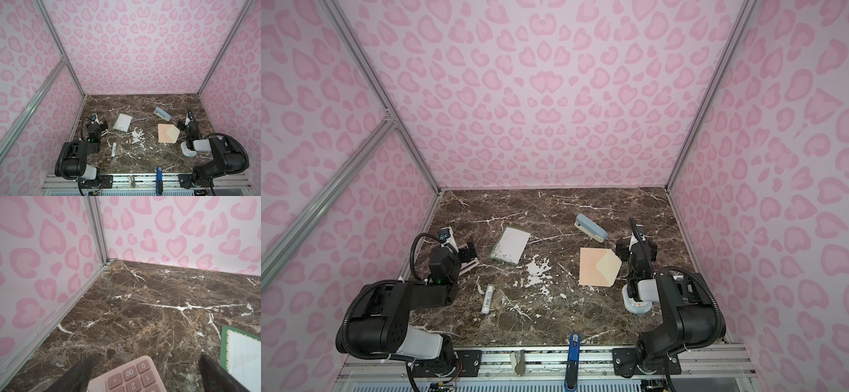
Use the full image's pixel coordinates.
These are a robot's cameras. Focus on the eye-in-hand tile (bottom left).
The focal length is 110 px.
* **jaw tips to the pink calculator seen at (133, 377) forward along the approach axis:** 32 mm
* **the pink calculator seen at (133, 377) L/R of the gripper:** Left
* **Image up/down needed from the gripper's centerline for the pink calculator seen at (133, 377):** Down
